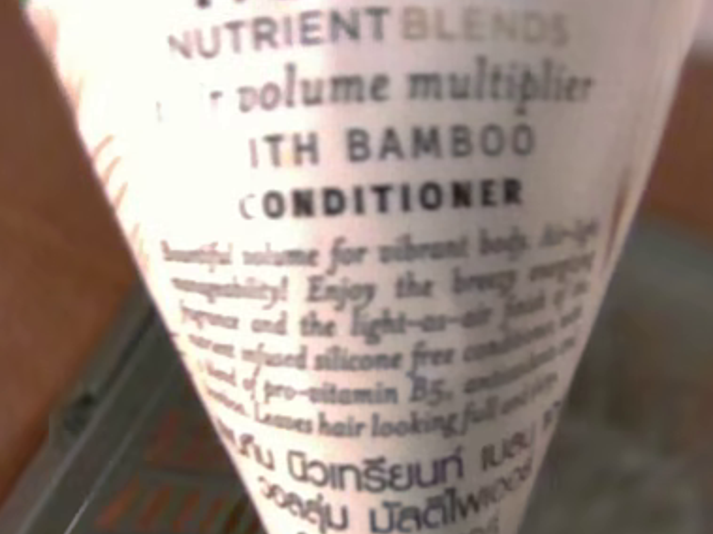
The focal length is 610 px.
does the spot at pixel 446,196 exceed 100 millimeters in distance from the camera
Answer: No
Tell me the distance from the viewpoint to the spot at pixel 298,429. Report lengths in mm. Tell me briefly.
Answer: Around 63 millimeters.
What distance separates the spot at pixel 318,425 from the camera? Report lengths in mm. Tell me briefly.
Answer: It's roughly 62 millimeters from the lens.
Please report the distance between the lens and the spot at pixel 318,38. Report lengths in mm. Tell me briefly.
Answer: Close to 52 millimeters.
